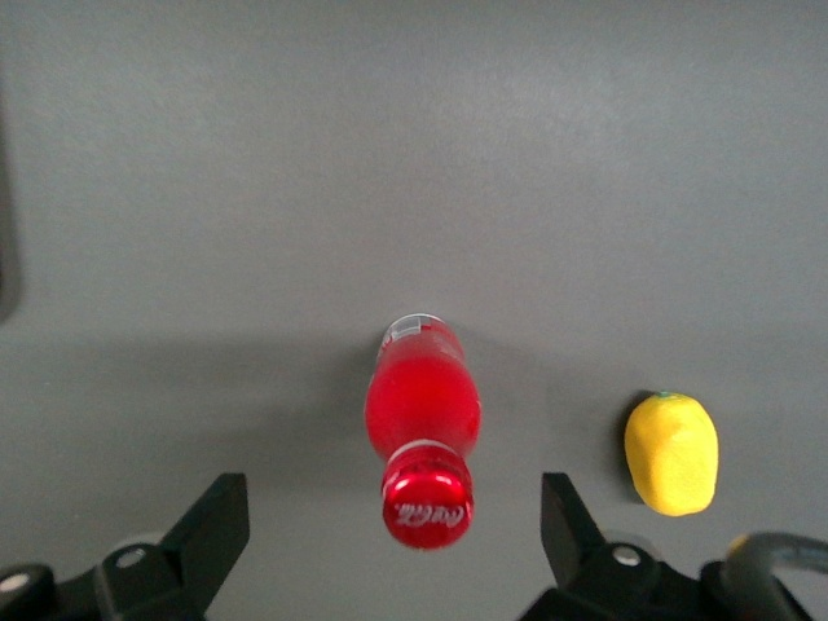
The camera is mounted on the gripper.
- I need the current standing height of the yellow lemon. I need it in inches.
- 1.7 in
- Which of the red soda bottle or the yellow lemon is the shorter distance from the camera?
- The red soda bottle
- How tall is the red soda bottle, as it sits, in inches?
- 7.3 in
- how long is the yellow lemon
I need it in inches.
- 3.0 in
